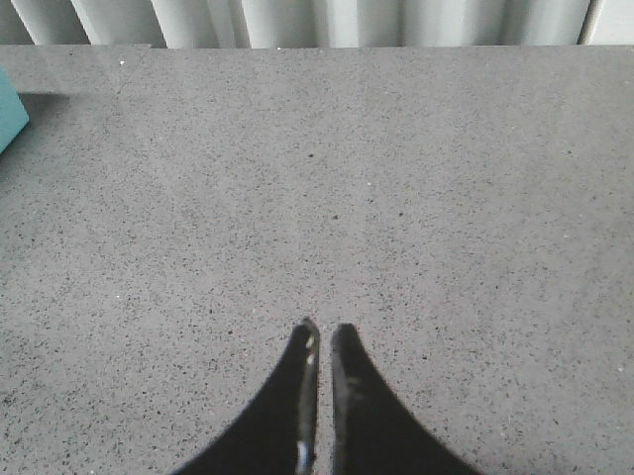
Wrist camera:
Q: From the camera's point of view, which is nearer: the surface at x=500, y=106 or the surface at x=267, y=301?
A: the surface at x=267, y=301
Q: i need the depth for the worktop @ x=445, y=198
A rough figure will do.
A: approximately 443 mm
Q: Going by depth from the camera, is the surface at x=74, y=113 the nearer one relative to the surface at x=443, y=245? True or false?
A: false
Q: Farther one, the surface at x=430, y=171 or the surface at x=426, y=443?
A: the surface at x=430, y=171
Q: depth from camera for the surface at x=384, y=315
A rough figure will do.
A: approximately 371 mm
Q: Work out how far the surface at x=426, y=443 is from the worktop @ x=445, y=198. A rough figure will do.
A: approximately 393 mm
